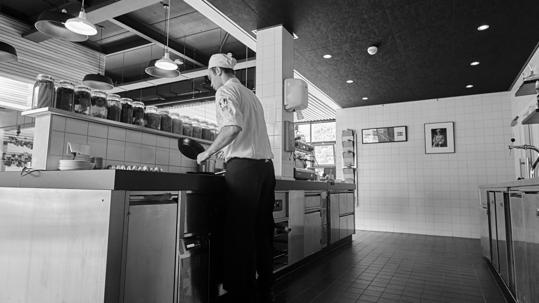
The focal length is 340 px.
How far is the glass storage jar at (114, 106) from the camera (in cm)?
256.2
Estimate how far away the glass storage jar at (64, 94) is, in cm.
226.8
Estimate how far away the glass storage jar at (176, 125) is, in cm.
305.7
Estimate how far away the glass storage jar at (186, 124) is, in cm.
317.1
